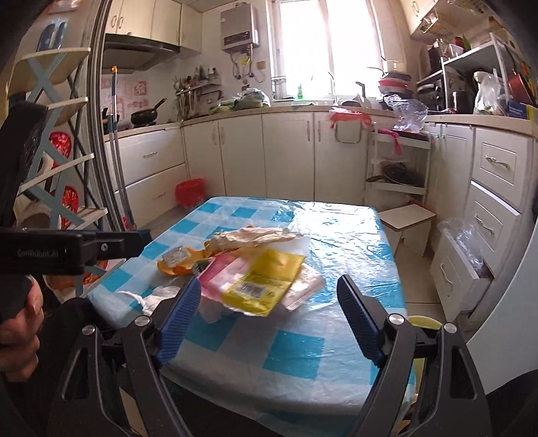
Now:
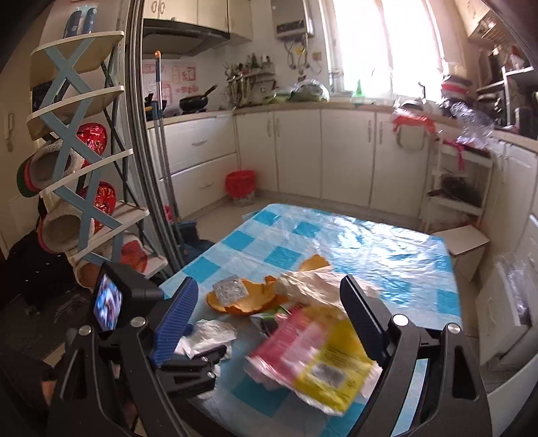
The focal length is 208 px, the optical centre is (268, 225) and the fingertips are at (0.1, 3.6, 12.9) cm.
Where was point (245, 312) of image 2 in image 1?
[189, 269]
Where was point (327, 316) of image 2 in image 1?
[251, 253]
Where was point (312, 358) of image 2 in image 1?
[237, 280]
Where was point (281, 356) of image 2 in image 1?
[211, 280]
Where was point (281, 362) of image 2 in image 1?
[210, 284]
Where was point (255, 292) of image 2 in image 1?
[198, 256]
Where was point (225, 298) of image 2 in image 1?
[172, 261]
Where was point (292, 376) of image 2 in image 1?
[219, 293]
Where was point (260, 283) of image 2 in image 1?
[201, 249]
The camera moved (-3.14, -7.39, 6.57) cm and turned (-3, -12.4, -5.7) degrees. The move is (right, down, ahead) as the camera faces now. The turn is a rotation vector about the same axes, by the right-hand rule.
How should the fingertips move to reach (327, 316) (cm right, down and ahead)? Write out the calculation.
Same point in image 1: (251, 253)
Lens distortion: too large to triangulate
Estimated depth ~ 19.7 cm
Right of the camera ~ 6.1 cm
Down from the camera ~ 9.6 cm
From the fingertips = (right, down, depth) - fingertips = (6.1, 9.6, 19.7) - (0.1, 3.6, 12.9) = (6.0, 6.0, 6.8) cm
Is that point where the fingertips would close? no
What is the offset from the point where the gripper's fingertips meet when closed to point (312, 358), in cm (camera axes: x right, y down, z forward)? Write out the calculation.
Same point in image 1: (237, 280)
Lens distortion: too large to triangulate
Estimated depth ~ 15.6 cm
Right of the camera ~ 4.0 cm
Down from the camera ~ 12.1 cm
From the fingertips = (right, down, depth) - fingertips = (4.0, 12.1, 15.6) - (0.1, 3.6, 12.9) = (3.9, 8.5, 2.7) cm
Is that point where the fingertips would close? no
